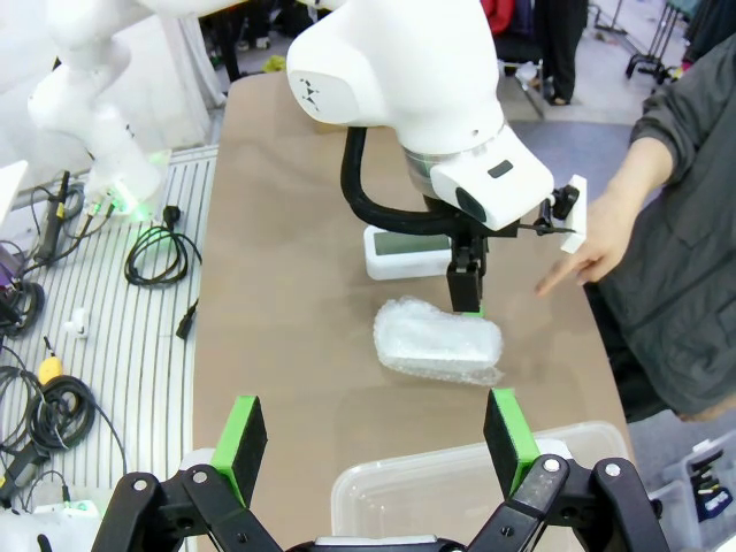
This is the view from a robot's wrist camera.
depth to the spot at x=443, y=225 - 35.1 centimetres
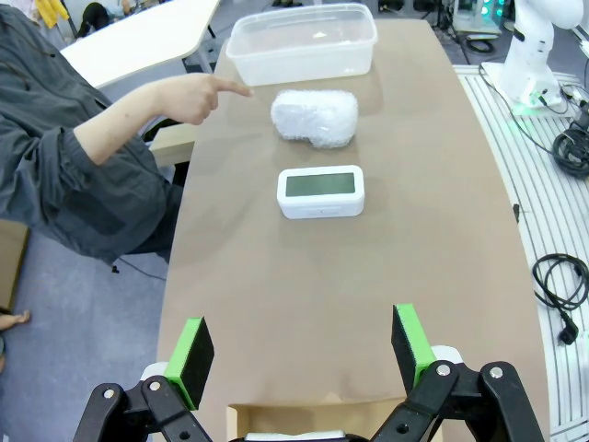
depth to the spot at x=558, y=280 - 54.4 centimetres
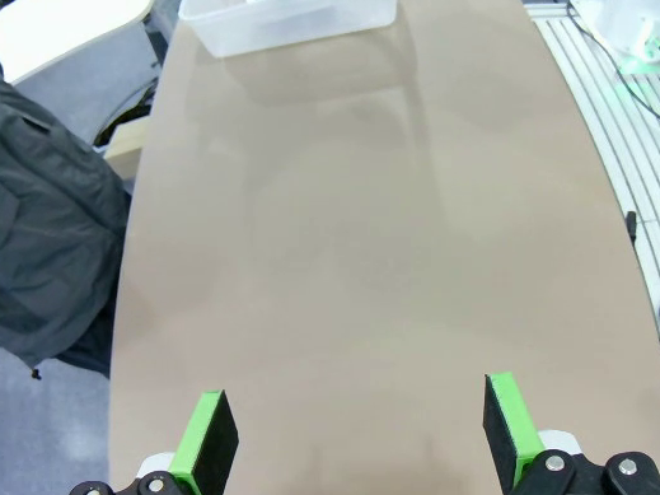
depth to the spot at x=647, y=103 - 65.6 centimetres
